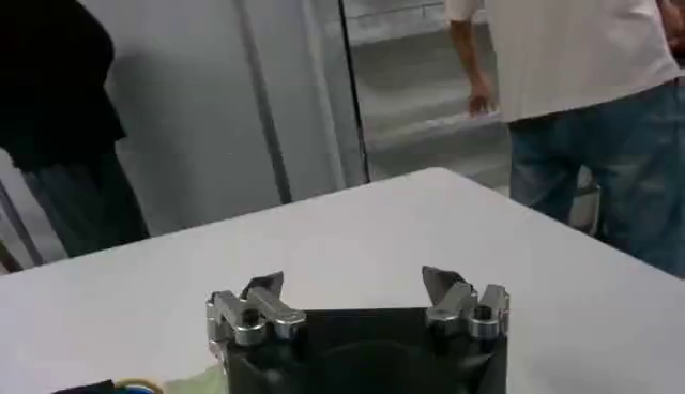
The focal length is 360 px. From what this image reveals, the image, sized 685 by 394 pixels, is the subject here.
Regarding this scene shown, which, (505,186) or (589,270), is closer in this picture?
(589,270)

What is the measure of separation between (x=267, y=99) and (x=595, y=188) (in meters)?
1.510

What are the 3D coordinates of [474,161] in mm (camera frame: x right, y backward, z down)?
(647, -1792, -215)

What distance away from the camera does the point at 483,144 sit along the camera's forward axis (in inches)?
69.88

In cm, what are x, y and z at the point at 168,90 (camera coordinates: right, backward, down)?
(-84.0, -165.7, -53.2)

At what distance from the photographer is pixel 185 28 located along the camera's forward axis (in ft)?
5.266

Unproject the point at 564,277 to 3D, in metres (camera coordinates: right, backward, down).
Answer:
(0.215, -0.347, 0.073)

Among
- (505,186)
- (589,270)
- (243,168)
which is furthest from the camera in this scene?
(243,168)

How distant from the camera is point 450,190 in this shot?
23.27 inches

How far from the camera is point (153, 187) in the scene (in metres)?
1.767

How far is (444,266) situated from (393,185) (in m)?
0.277

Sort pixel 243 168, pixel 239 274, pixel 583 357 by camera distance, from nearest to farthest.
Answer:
1. pixel 583 357
2. pixel 239 274
3. pixel 243 168

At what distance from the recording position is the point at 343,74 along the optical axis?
125.2 centimetres

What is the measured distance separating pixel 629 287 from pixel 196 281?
0.473 m

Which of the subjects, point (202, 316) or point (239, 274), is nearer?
point (202, 316)

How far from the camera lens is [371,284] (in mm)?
390

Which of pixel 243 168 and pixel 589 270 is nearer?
pixel 589 270

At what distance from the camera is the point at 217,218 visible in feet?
6.208

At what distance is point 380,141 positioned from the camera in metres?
1.276

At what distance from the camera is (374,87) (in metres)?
1.628

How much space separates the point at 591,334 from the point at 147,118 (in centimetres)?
186.8

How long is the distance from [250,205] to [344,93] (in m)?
0.902

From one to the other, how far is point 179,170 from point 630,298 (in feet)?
6.044
